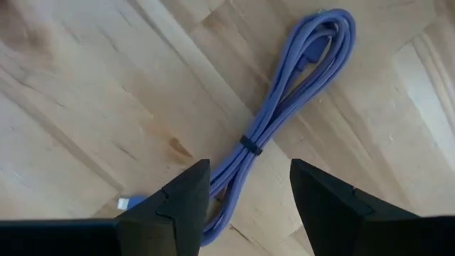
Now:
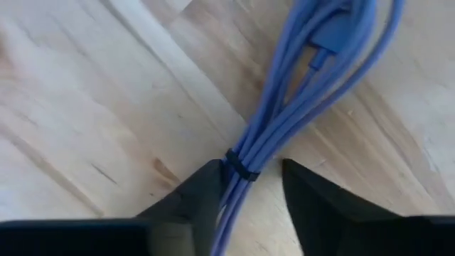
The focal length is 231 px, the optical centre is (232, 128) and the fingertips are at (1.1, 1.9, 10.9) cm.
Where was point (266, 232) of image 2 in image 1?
[260, 197]
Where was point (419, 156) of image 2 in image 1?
[366, 132]
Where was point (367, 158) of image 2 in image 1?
[331, 135]
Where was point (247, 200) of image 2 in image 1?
[251, 170]
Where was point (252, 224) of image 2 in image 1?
[251, 190]
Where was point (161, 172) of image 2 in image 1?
[177, 150]
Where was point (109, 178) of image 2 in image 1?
[129, 155]
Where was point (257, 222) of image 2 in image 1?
[254, 188]
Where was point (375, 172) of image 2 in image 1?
[337, 145]
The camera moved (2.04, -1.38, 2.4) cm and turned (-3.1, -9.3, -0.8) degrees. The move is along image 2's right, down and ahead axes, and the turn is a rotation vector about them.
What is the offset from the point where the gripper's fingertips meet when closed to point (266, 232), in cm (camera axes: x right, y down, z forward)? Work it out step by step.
Same point in image 1: (260, 197)
Lens distortion: small
Corrected for the turn = (260, 197) rotated by (3.1, 9.3, 0.8) degrees = (298, 186)
Parallax in y = 186 - 232 = -46 px
Pixels from centre = 186 - 128 = 58 px
Depth = (focal length * move down - pixels from centre * move ahead) / parallax = (231 * (-1.38) - 58 * 2.4) / (-46) = (-318.78 - 139.2) / (-46) = -457.98 / (-46) = 10.0 cm
Right of the camera = (x - centre x) * depth / focal length = (266 - 232) * 10.0 / 231 = 1.5 cm
Down from the camera = (y - centre y) * depth / focal length = (232 - 128) * 10.0 / 231 = 4.5 cm
Offset = (right, down, depth) - fingertips = (1.5, 4.5, 10.0) - (1.1, 1.9, 10.9) = (0.4, 2.6, -0.9) cm
Between the fingers? no
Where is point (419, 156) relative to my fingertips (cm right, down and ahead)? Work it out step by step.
Same point in image 1: (366, 132)
Lens distortion: small
Corrected for the turn = (366, 132) rotated by (3.1, 9.3, 0.8) degrees = (422, 122)
Parallax in y = 122 - 156 = -34 px
Pixels from centre = 122 - 128 = -6 px
Depth = (focal length * move down - pixels from centre * move ahead) / parallax = (231 * (-1.38) - (-6) * 2.4) / (-34) = (-318.78 - (-14.4)) / (-34) = -304.38 / (-34) = 9.0 cm
Right of the camera = (x - centre x) * depth / focal length = (419 - 232) * 9.0 / 231 = 7.3 cm
Down from the camera = (y - centre y) * depth / focal length = (156 - 128) * 9.0 / 231 = 1.1 cm
Offset = (right, down, depth) - fingertips = (7.3, 1.1, 9.0) - (1.1, 1.9, 10.9) = (6.2, -0.8, -1.9) cm
Between the fingers? no
